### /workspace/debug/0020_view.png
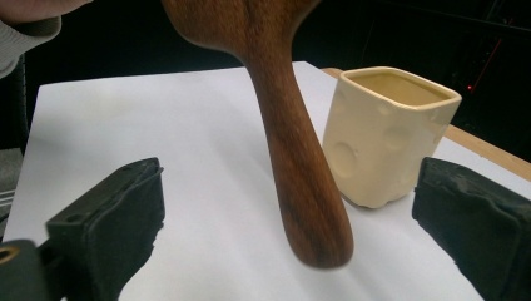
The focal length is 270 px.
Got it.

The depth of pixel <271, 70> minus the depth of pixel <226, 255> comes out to -10 centimetres.
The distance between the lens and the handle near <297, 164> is 12 centimetres.
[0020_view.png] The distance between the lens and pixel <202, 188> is 26 centimetres.
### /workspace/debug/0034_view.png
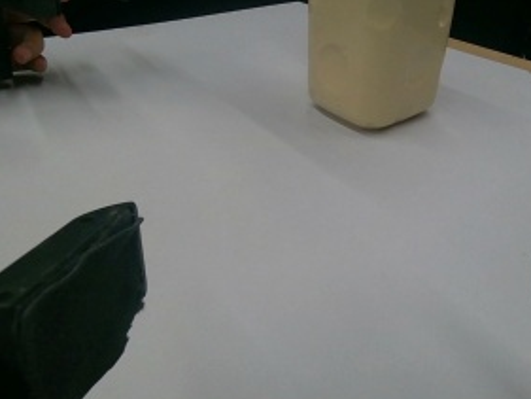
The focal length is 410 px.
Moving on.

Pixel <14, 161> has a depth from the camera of 29 centimetres.
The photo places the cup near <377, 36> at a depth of 25 centimetres.
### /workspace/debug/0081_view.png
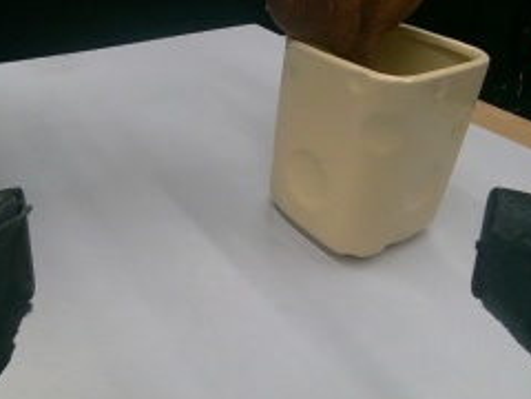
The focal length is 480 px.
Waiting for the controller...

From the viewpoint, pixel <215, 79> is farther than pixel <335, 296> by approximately 22 centimetres.
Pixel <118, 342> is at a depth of 22 centimetres.
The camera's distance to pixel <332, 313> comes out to 25 centimetres.
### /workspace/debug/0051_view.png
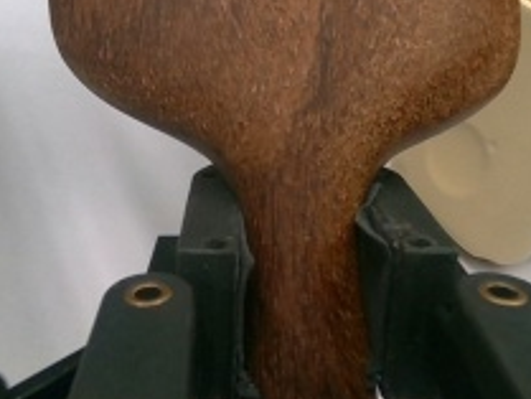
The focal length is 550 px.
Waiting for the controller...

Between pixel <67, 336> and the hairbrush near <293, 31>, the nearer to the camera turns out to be the hairbrush near <293, 31>.
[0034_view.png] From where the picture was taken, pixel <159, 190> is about 25 centimetres away.
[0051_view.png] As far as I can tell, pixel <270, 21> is 9 centimetres from the camera.
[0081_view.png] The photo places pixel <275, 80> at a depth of 48 centimetres.
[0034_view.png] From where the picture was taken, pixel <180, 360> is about 16 centimetres away.
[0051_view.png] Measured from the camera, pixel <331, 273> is 8 centimetres away.
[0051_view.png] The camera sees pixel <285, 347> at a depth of 8 centimetres.
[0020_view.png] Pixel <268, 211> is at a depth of 25 centimetres.
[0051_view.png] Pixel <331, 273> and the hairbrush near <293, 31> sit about 4 centimetres from each other.
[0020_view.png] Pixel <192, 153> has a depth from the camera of 31 centimetres.
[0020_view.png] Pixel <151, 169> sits 8 centimetres from the camera.
